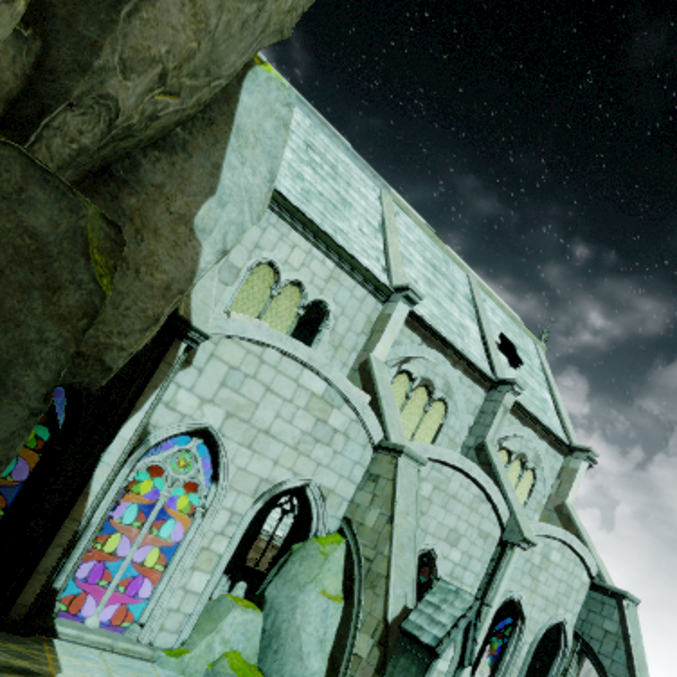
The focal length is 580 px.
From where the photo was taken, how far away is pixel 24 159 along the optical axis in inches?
199

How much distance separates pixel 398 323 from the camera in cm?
1829

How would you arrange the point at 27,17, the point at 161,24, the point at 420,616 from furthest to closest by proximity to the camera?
the point at 420,616 → the point at 161,24 → the point at 27,17

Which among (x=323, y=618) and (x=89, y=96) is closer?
(x=89, y=96)

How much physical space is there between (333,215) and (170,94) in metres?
12.7

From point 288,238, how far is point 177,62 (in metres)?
10.8

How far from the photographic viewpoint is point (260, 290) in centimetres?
2557

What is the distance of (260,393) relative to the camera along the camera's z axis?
13.1 metres

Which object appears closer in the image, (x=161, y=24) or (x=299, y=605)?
(x=161, y=24)

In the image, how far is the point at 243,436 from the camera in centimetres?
1290

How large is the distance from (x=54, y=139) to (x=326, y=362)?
344 inches

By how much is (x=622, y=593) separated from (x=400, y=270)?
1387cm

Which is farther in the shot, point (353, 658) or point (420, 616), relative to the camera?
point (353, 658)

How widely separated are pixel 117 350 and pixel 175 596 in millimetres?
6861

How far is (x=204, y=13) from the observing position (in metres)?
6.64

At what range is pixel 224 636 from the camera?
39.8ft

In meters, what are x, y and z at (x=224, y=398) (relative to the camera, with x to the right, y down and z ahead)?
(-2.40, 1.37, 12.70)

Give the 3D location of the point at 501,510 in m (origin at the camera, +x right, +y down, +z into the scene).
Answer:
(5.14, 5.41, 17.07)

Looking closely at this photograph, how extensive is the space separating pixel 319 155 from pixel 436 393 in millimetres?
9334

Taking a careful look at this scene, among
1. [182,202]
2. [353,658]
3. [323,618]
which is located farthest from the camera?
[323,618]

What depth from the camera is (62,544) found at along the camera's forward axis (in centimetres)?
1060

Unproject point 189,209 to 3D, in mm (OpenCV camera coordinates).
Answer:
(-1906, -1636, 8223)

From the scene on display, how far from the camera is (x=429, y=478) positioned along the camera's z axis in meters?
15.7
